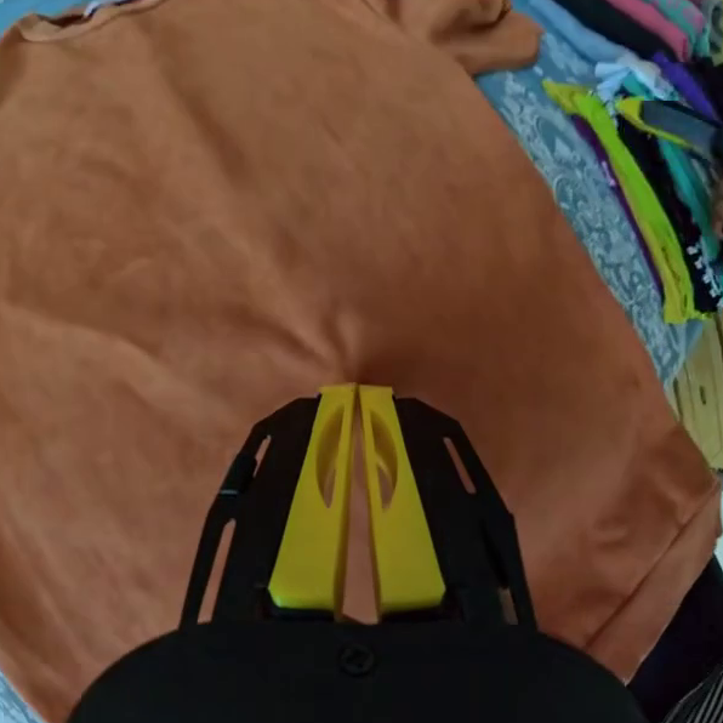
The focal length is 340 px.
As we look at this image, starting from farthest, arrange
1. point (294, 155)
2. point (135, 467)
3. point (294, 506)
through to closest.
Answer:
point (294, 155)
point (135, 467)
point (294, 506)

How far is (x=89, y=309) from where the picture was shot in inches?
6.34

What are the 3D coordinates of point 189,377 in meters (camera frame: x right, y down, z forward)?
(-0.095, 0.007, 0.176)

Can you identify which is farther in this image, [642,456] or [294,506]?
[642,456]

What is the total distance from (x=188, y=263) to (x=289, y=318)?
0.070m

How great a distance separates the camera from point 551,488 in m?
0.245

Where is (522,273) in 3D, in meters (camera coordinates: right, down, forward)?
(0.142, -0.081, 0.283)

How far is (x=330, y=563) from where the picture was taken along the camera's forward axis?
0.064m

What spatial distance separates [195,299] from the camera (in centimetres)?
18.5

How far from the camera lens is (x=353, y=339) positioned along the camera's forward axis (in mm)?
213

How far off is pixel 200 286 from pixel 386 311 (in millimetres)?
117

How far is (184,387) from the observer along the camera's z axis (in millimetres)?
174

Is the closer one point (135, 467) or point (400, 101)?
point (135, 467)

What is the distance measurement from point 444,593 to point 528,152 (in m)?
0.449

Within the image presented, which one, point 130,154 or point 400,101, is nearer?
point 130,154

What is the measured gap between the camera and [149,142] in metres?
0.189

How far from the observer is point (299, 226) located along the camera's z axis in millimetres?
216

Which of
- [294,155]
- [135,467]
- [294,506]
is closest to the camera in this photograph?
[294,506]

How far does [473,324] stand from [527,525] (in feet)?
0.535

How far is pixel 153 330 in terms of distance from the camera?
6.81 inches

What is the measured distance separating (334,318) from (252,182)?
0.363 feet

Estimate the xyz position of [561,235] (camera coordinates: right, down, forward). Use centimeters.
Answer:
(21.3, -14.0, 32.3)

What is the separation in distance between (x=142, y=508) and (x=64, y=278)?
0.474 feet
